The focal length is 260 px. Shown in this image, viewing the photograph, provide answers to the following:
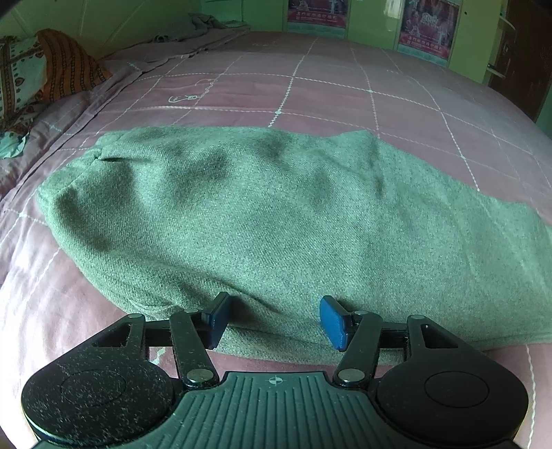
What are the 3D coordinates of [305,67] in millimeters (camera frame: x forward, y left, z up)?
(507, -63, 396)

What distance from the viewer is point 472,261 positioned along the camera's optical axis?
17.8 centimetres

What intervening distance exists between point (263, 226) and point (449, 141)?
0.351 meters

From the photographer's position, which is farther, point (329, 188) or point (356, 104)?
point (356, 104)

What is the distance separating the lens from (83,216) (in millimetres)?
170

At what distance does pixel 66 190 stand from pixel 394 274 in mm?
284

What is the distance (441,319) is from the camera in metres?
0.151

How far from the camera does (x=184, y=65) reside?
518 millimetres

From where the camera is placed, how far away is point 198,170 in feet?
0.703

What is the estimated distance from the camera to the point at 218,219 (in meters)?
0.195

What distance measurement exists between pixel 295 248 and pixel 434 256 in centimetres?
11.7

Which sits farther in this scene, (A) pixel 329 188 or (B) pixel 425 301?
(A) pixel 329 188

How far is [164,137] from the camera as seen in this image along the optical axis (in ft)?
0.755

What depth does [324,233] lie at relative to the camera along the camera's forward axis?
0.193 meters

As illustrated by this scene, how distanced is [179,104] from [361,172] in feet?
1.029

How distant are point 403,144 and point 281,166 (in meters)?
0.191

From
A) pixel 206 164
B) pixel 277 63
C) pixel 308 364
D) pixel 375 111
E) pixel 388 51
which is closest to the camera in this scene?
pixel 308 364

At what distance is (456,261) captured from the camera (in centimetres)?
17.9

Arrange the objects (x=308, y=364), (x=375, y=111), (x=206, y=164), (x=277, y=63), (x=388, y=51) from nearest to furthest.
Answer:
1. (x=308, y=364)
2. (x=206, y=164)
3. (x=375, y=111)
4. (x=277, y=63)
5. (x=388, y=51)

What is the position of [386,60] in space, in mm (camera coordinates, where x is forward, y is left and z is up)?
(689, -380, 614)

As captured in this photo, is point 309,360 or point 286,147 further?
point 286,147

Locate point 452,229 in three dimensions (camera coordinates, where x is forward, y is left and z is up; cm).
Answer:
(20.0, -16.3, 0.6)

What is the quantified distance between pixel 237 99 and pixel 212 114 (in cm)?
6.2
